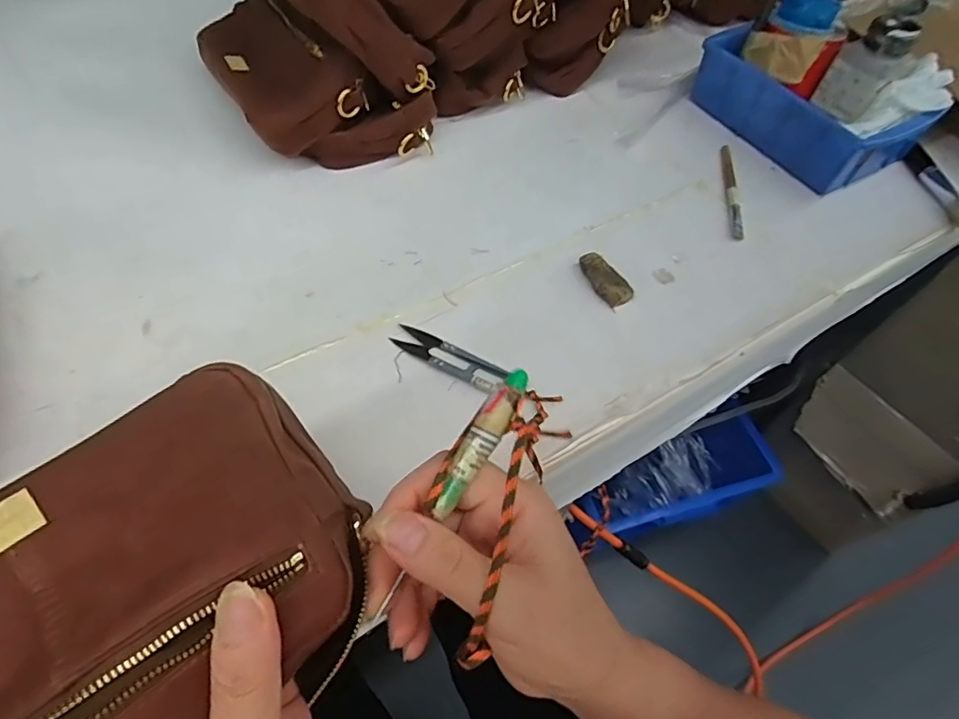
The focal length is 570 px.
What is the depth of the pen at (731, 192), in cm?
51.8
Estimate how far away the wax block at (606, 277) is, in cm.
44.1
